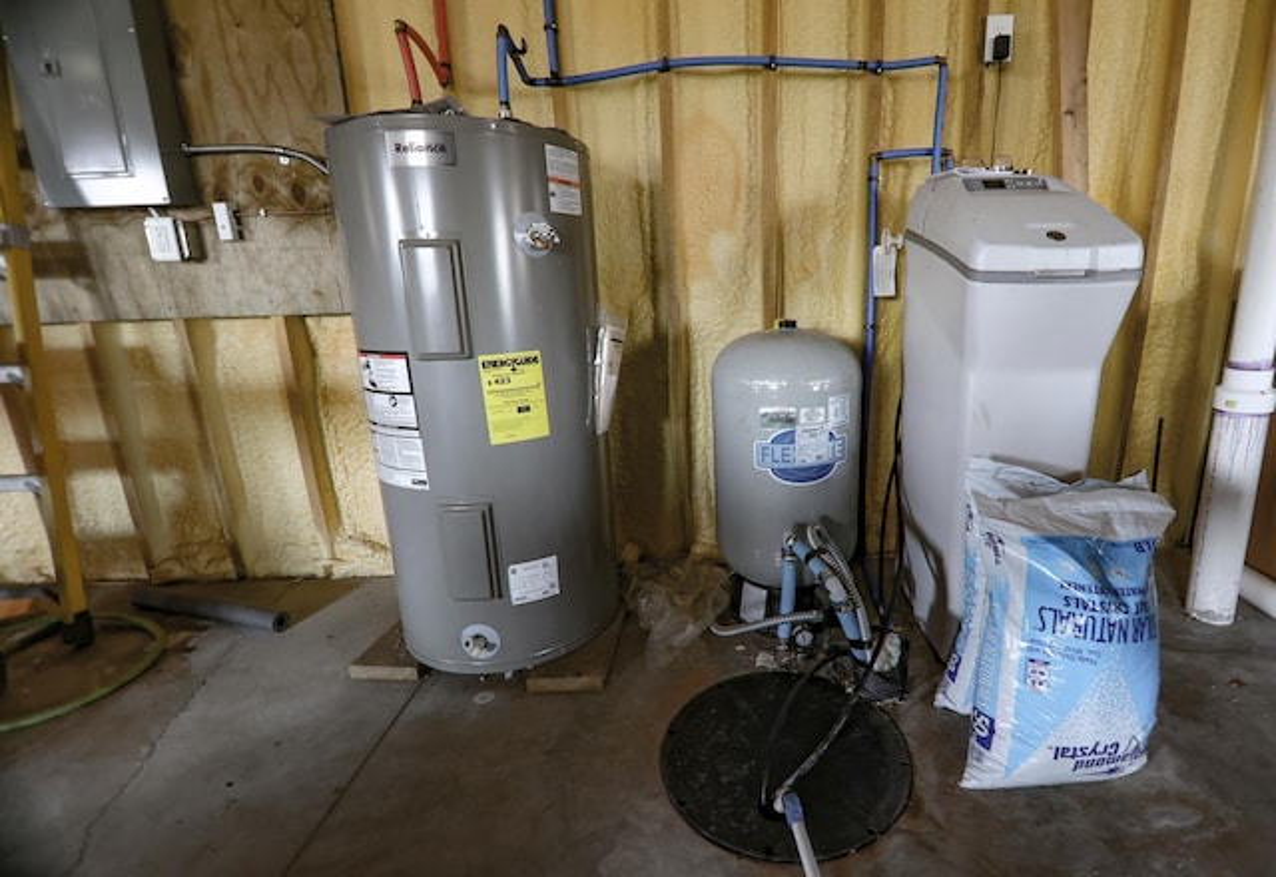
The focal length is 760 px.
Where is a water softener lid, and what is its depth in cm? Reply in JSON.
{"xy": [1019, 226], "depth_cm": 143.1}
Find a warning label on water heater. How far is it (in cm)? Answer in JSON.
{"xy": [393, 419], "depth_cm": 159.8}
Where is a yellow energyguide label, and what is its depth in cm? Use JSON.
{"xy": [513, 397], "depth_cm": 158.7}
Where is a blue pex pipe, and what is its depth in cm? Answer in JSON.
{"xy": [700, 64], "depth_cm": 190.1}
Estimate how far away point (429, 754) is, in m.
1.555
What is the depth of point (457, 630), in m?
1.706
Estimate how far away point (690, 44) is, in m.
1.934
